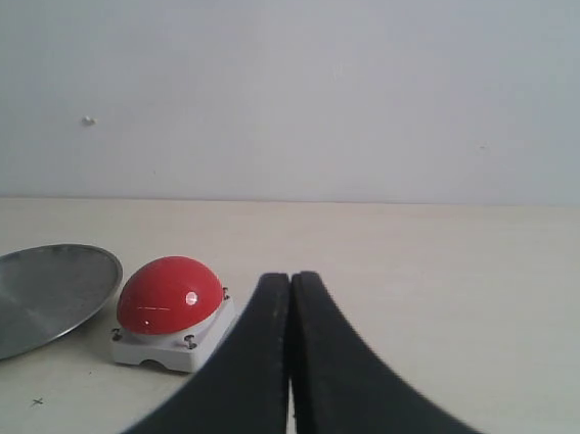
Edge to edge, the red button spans 8.6 cm.
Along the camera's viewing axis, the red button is 42.2 cm out.
